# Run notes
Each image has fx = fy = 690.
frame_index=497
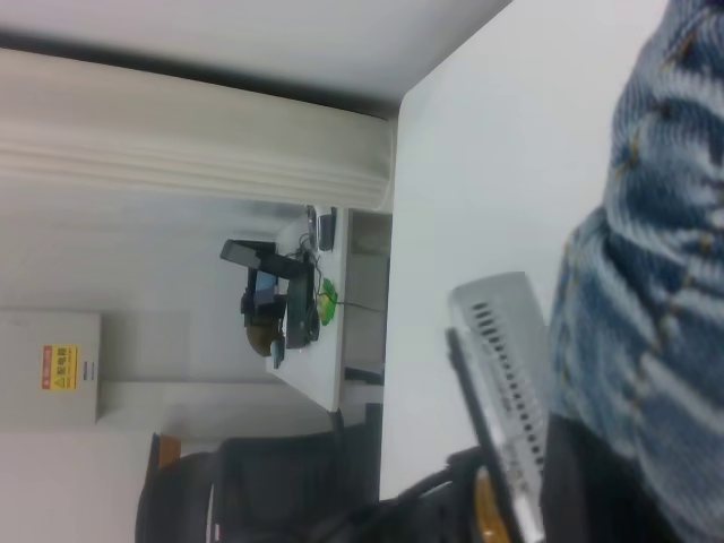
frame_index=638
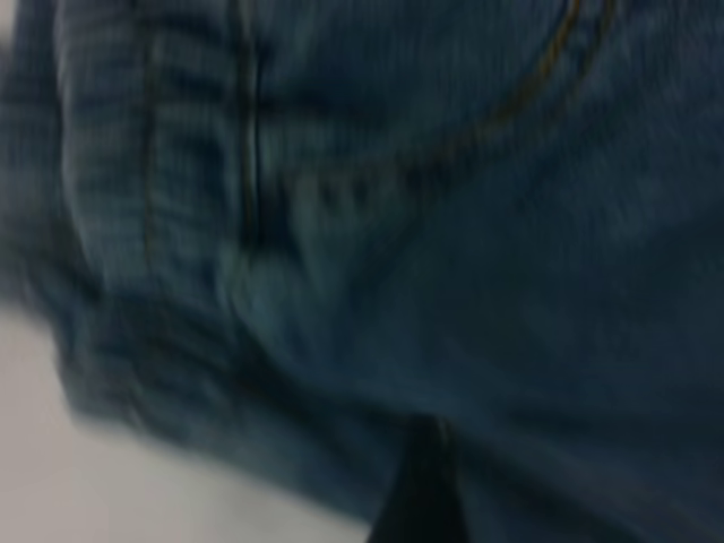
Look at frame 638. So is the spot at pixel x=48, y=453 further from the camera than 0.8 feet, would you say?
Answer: Yes.
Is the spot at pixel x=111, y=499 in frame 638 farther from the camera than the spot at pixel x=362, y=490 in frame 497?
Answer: No.
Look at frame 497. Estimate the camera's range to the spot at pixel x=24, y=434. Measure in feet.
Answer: 10.4 feet.
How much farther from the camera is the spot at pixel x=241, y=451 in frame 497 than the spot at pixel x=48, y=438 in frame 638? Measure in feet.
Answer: 5.5 feet.
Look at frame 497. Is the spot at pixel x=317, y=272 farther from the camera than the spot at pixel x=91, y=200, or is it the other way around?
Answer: The spot at pixel x=91, y=200.
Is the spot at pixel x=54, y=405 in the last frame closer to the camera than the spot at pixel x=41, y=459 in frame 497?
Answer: Yes.
